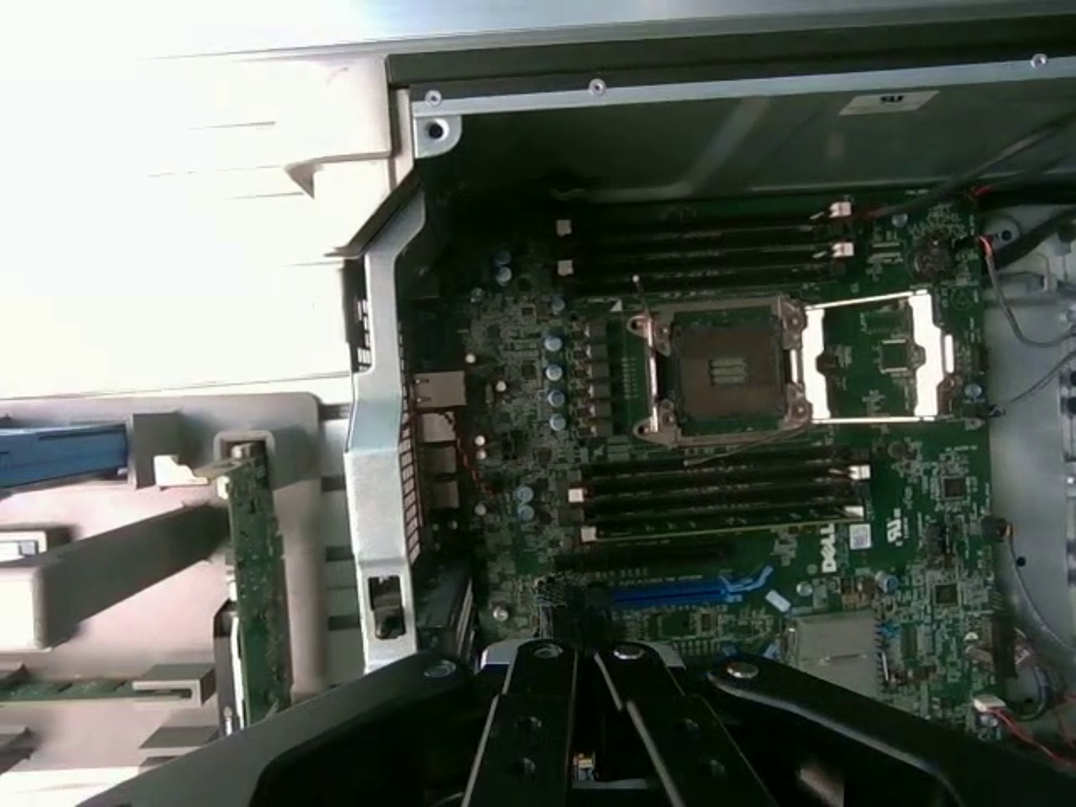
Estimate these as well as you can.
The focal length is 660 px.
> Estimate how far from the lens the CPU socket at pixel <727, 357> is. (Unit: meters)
About 0.350 m
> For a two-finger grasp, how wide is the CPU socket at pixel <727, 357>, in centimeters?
About 8.3 cm
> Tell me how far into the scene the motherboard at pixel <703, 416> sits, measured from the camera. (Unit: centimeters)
About 35.1 cm
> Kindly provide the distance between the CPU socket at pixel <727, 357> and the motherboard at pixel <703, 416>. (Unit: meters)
About 0.034 m
